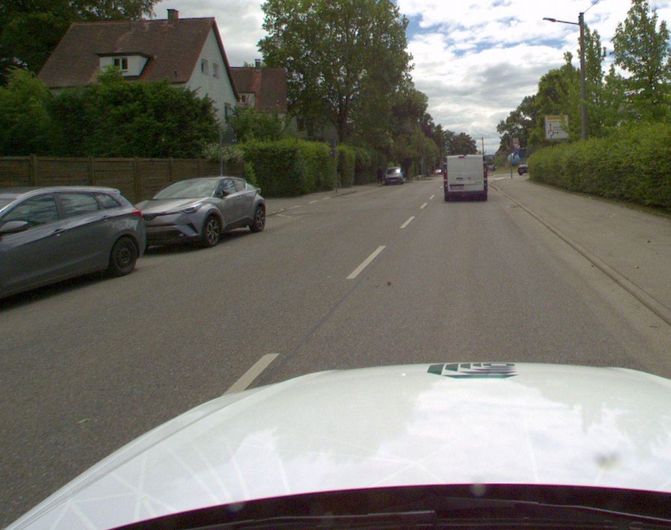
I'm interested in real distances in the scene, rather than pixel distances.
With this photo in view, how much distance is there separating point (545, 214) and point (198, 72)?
1114 inches

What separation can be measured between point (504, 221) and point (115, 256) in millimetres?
8455

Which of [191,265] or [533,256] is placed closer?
[533,256]

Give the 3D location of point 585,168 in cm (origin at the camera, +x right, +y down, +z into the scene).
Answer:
(1030, -374, 2022)

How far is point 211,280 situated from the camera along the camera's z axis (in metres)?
8.46

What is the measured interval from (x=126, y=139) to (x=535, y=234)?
16.4 meters

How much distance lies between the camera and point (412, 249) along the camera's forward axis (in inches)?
381

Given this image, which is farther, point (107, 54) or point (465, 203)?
point (107, 54)

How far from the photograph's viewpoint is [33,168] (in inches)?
552

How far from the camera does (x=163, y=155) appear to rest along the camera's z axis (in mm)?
21385

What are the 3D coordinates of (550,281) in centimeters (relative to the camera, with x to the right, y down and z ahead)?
(271, 25, 647)

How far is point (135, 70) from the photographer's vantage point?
113 feet

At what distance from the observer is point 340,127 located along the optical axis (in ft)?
199

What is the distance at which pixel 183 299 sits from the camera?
7.37 metres

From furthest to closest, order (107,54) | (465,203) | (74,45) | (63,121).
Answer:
(74,45) → (107,54) → (63,121) → (465,203)

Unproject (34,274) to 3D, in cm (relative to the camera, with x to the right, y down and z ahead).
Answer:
(-369, 1, 808)

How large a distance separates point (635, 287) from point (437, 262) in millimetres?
3154

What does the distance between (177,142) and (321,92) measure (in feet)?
125

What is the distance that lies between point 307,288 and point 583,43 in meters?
24.3

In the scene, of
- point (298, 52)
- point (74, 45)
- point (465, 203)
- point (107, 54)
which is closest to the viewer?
point (465, 203)

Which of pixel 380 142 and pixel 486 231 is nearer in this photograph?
pixel 486 231

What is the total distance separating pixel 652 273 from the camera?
6231 millimetres

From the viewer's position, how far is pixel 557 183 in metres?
27.6
